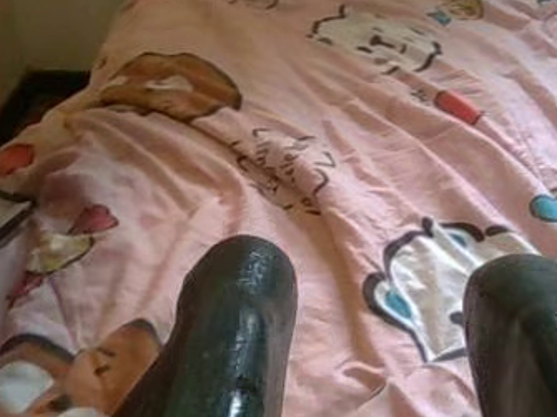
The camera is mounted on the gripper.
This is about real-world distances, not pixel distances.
distance from pixel (330, 269) to pixel (246, 274) is roughly 47.3cm
distance from pixel (285, 35) to pixel (353, 160) is roughly 30.7cm
distance from pixel (522, 326) to pixel (220, 180) is roughly 58.6cm
The z-distance from the camera to pixel (285, 35) is 93.3cm.
The distance from the camera to pixel (330, 269) is 56.1cm.
From the camera's viewpoint, the farther of pixel (363, 314) and pixel (246, 274) is pixel (363, 314).
Pixel (522, 326) sits 7.5cm from the camera.
Looking through the camera, pixel (353, 160) is about 69.9cm away.
